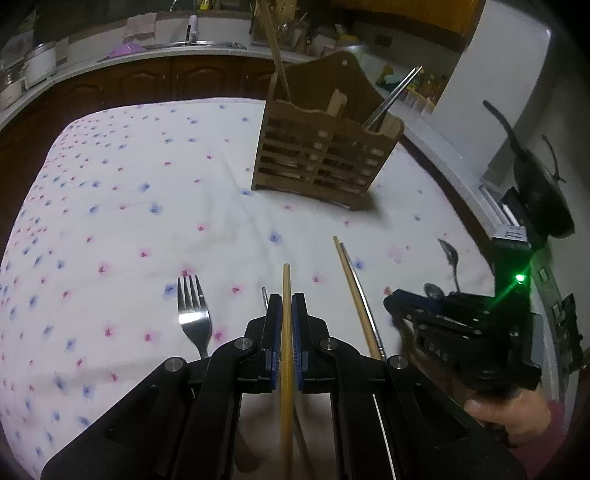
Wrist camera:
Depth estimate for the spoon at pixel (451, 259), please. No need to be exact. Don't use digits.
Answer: Twenty-nine centimetres
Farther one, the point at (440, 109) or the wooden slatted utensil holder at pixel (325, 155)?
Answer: The point at (440, 109)
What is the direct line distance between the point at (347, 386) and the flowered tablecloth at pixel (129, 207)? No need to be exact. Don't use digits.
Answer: Twenty-six centimetres
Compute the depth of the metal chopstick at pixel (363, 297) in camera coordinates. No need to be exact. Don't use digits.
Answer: Twenty-two centimetres
